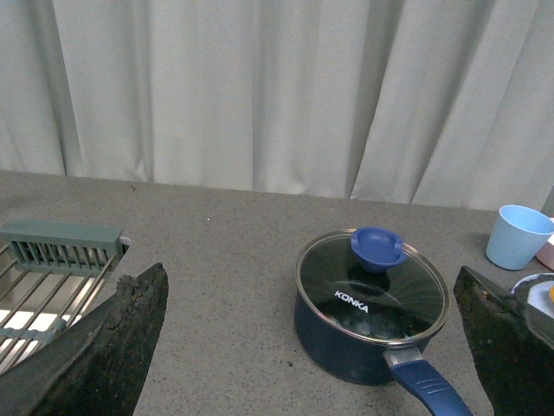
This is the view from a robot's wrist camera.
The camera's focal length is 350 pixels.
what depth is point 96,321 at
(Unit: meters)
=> It's 0.073 meters away.
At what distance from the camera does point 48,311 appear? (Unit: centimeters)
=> Around 51.0 centimeters.
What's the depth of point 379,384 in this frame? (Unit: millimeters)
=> Depth: 372 millimeters.
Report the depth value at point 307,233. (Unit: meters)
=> Roughly 0.602 meters from the viewpoint.
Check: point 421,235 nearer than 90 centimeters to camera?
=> Yes
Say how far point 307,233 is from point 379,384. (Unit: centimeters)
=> I get 28.1 centimeters.
